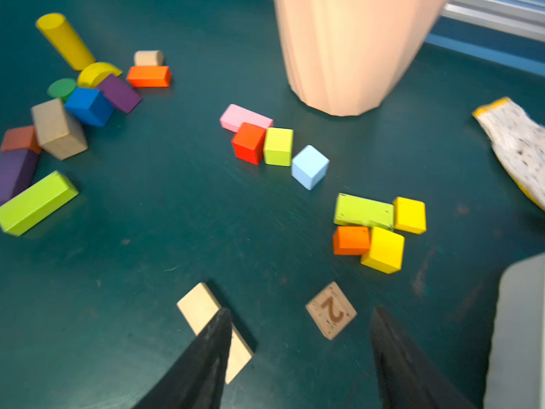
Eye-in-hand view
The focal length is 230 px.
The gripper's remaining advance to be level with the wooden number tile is three inches.
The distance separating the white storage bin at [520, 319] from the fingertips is eight inches.
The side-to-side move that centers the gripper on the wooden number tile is one inch right.
